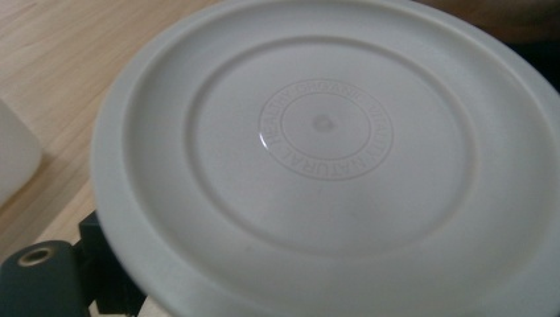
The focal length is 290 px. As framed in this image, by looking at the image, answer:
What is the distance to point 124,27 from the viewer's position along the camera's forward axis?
24.4cm

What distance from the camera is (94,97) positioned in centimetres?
19.2

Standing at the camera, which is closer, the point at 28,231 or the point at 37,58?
the point at 28,231

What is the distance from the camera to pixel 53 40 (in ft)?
0.765

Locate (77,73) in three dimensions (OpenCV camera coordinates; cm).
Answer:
(-14.8, -6.2, 20.8)

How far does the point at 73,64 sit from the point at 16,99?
45mm

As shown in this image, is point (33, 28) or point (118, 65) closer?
point (118, 65)

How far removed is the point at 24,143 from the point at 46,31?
6.27 inches

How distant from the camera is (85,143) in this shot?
0.169 m

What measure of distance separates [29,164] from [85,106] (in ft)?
0.187

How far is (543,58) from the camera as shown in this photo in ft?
0.641

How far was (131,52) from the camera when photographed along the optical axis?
222 millimetres

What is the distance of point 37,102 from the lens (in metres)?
0.190

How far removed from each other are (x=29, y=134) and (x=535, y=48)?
309 mm

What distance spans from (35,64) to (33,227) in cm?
14.5

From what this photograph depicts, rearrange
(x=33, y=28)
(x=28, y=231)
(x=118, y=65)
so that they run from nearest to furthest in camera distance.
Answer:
(x=28, y=231)
(x=118, y=65)
(x=33, y=28)

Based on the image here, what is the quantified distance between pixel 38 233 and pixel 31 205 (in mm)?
19

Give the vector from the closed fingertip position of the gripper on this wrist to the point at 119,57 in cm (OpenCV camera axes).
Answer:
(-13.3, -8.4, 10.6)

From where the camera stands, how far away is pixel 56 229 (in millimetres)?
138

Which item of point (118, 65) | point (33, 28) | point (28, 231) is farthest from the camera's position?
point (33, 28)

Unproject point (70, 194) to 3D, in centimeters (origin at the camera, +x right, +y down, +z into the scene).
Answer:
(-10.9, 1.9, 14.9)

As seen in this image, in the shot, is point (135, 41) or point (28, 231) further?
point (135, 41)

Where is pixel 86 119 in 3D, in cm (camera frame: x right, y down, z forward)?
(-12.2, -2.4, 18.1)

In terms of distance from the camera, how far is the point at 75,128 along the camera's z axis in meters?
0.176

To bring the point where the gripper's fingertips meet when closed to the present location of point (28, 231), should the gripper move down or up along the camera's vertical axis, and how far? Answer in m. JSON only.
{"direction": "down", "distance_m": 0.029}

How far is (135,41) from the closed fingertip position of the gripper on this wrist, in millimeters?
201
